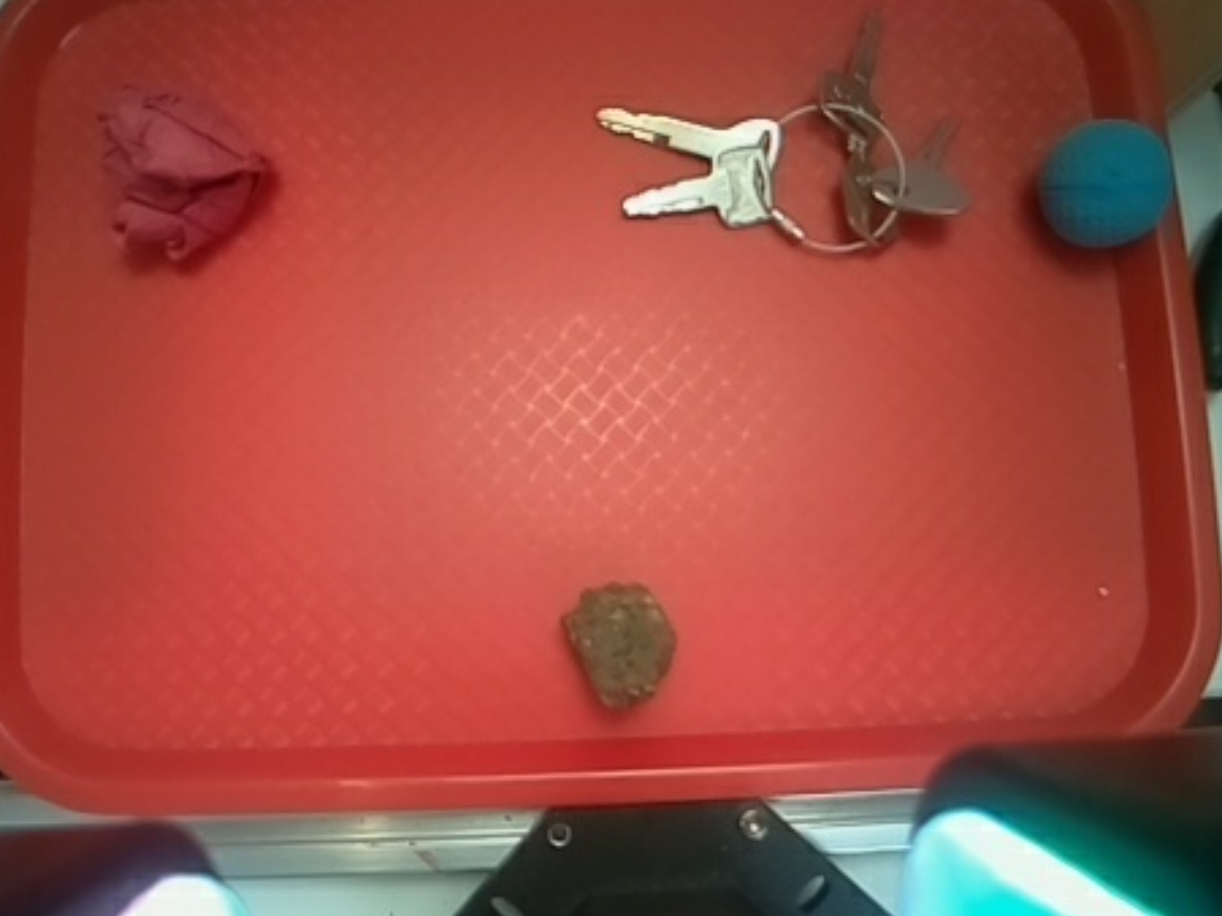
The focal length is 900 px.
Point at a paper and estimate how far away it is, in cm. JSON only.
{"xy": [185, 169], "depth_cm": 28.1}
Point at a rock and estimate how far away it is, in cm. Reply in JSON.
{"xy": [616, 640], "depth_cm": 26.7}
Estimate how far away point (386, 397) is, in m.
0.295
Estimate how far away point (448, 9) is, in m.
0.305
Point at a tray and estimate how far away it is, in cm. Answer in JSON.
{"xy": [578, 781], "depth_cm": 27.4}
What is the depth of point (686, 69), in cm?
30.5
